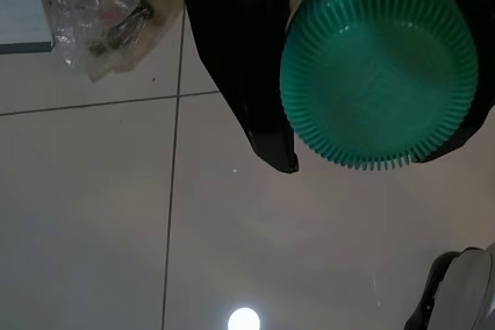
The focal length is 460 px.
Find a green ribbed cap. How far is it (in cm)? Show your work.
Pixel: (379, 61)
Edge pixels: (281, 63), (478, 63)
Size in the image = 478 - 281 = 197 px
Physical size ≈ 2.9 cm
Distance = focal length × physical size / size in the image = 460 × 2.9 / 197 = 6.8 cm
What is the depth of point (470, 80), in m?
0.069
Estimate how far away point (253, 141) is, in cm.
8.5
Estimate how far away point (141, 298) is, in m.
0.630
